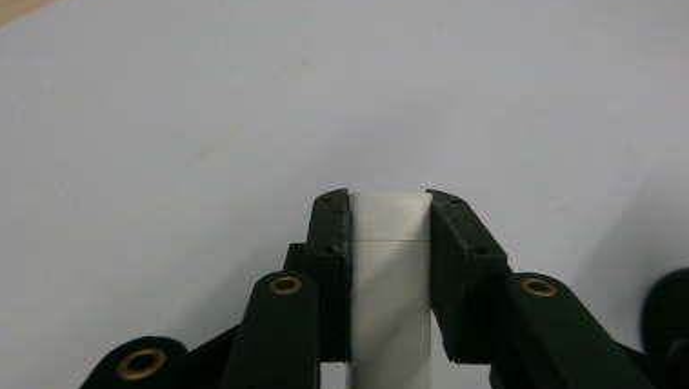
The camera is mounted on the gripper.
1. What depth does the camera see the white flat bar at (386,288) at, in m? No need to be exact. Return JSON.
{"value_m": 0.10}
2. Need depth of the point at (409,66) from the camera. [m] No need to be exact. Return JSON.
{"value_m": 0.25}
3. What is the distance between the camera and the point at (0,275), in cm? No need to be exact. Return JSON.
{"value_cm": 18}
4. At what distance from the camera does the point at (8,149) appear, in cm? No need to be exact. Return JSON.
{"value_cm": 21}
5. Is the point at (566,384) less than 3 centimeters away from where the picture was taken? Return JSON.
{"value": false}
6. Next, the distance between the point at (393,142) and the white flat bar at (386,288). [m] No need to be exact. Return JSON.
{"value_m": 0.14}
